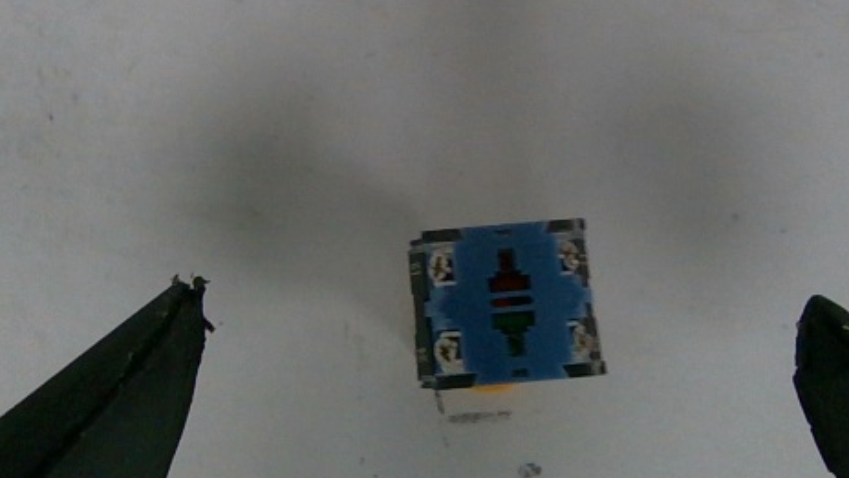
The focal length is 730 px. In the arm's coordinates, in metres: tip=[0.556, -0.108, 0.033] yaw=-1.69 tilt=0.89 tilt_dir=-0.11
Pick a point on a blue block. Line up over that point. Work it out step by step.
Blue block: at (507, 303)
Where the gripper would land: (471, 319)
Gap right in the picture ≈ 0.007 m
Gap up in the picture ≈ 0.003 m
Picture right, in the arm's axes = (cos(yaw), sin(yaw)) = (cos(-1.69), sin(-1.69)) = (-0.119, -0.993)
Picture up, in the arm's axes = (-sin(yaw), cos(yaw)) = (0.993, -0.119)
Move = gap right × picture right + gap up × picture up = 0.007 × (-0.119, -0.993) + 0.003 × (0.993, -0.119) = (0.002, -0.007) m
Target = tip + move = (0.556, -0.108) + (0.002, -0.007) = (0.558, -0.115) m
Distance to move = √(0.002² + (-0.007)²) = 0.007 m
Lined up to begin with (within 0.02 m)? 0.007 < 0.02, so yes
